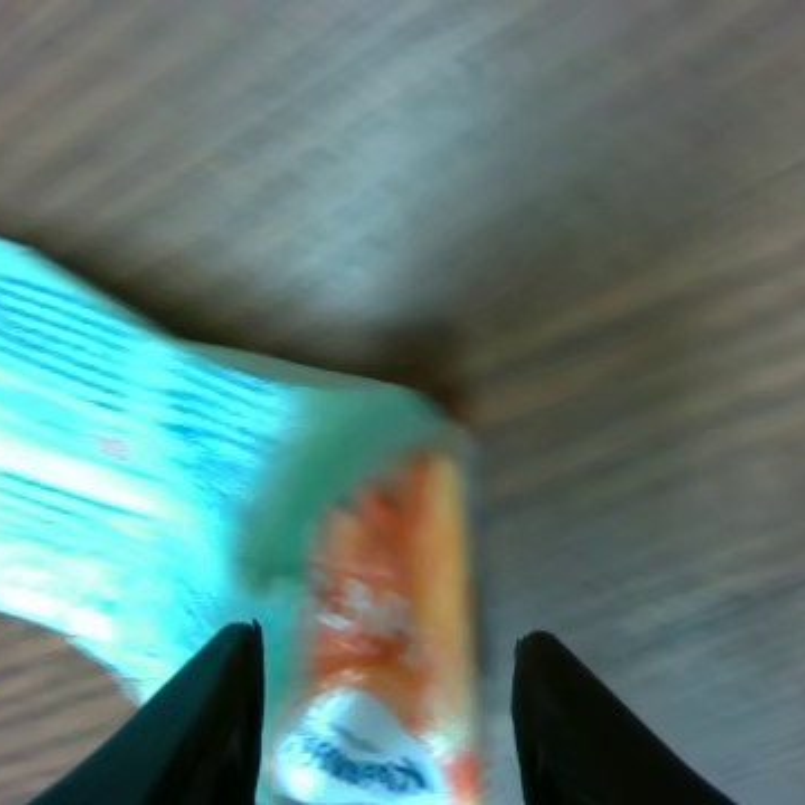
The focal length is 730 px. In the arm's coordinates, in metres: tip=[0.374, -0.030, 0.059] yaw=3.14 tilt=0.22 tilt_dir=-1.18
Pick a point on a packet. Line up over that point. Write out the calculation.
Packet: at (121, 481)
Going straight down, the gripper lands at: (408, 555)
Error right in the image ≈ -0.065 m
Error up in the image ≈ 0.002 m
Image right, in the arm's axes = (cos(yaw), sin(yaw)) = (cos(3.14), sin(3.14)) = (-1.000, 0.002)
Image up, in the arm's axes = (-sin(yaw), cos(yaw)) = (-0.002, -1.000)
Move = error right × image right + error up × image up = -0.065 × (-1.000, 0.002) + 0.002 × (-0.002, -1.000) = (0.065, -0.002) m
Goal = tip + move = (0.374, -0.030) + (0.065, -0.002) = (0.439, -0.032) m
Length of the move = √(0.065² + (-0.002)²) = 0.065 m
Lined up to begin with (within 0.02 m)? 0.065 ≥ 0.02, so no
